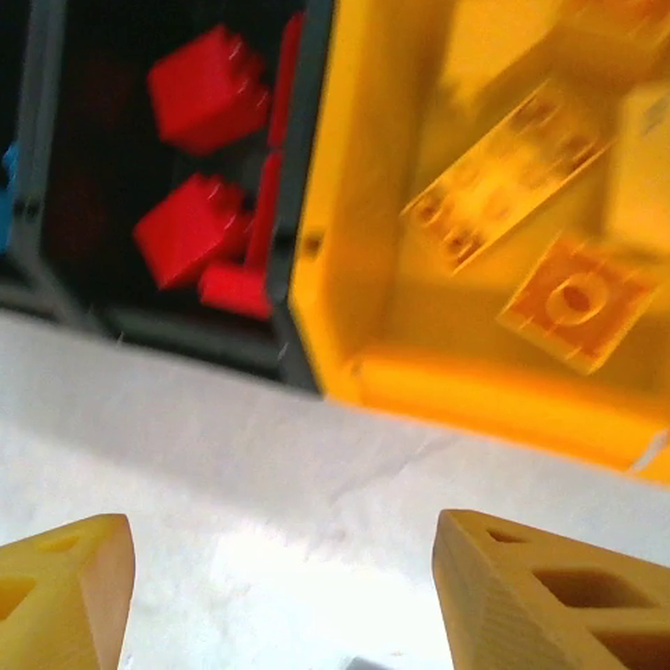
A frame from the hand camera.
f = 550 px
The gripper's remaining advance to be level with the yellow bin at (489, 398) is 81 millimeters.
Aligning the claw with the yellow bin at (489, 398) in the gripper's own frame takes 67 millimeters right and 22 millimeters down.
